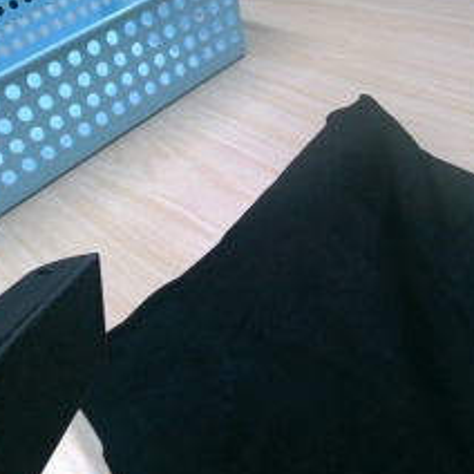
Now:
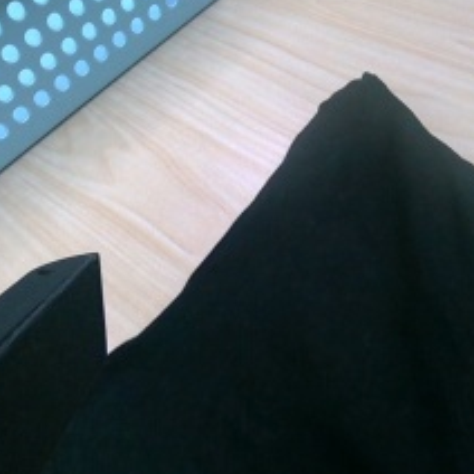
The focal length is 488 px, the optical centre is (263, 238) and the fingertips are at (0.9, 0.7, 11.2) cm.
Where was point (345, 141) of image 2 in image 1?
[346, 147]
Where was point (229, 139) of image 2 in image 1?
[253, 152]
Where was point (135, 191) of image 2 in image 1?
[174, 188]
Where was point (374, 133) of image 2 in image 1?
[370, 140]
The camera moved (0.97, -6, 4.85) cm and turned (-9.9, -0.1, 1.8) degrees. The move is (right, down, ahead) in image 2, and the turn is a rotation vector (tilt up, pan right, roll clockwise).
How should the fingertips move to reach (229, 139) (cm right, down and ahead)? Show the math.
Same point in image 1: (253, 152)
Lens distortion: small
Corrected for the turn = (253, 152) rotated by (9.9, 0.1, -1.8) degrees = (249, 62)
Parallax in y = 62 - 139 = -77 px
Pixels from centre = 62 - 238 = -176 px
Depth = (focal length * move down - pixels from centre * move ahead) / parallax = (488 * (-6) - (-176) * 4.85) / (-77) = (-2928 - (-853.6)) / (-77) = -2074.4 / (-77) = 26.9 cm
Right of the camera = (x - centre x) * depth / focal length = (229 - 263) * 26.9 / 488 = -1.9 cm
Down from the camera = (y - centre y) * depth / focal length = (139 - 238) * 26.9 / 488 = -5.5 cm
From the fingertips = (right, down, depth) - fingertips = (-1.9, -5.5, 26.9) - (0.9, 0.7, 11.2) = (-2.8, -6.2, 15.7) cm
Would the fingertips close on that exact spot? no
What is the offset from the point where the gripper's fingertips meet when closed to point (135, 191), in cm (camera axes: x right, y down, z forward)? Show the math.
Same point in image 1: (174, 188)
Lens distortion: small
Corrected for the turn = (174, 188) rotated by (9.9, 0.1, -1.8) degrees = (169, 103)
Parallax in y = 103 - 191 = -88 px
Pixels from centre = 103 - 238 = -135 px
Depth = (focal length * move down - pixels from centre * move ahead) / parallax = (488 * (-6) - (-135) * 4.85) / (-88) = (-2928 - (-654.75)) / (-88) = -2273.25 / (-88) = 25.8 cm
Right of the camera = (x - centre x) * depth / focal length = (135 - 263) * 25.8 / 488 = -6.8 cm
Down from the camera = (y - centre y) * depth / focal length = (191 - 238) * 25.8 / 488 = -2.5 cm
From the fingertips = (right, down, depth) - fingertips = (-6.8, -2.5, 25.8) - (0.9, 0.7, 11.2) = (-7.7, -3.2, 14.6) cm
Would the fingertips close on that exact spot? no
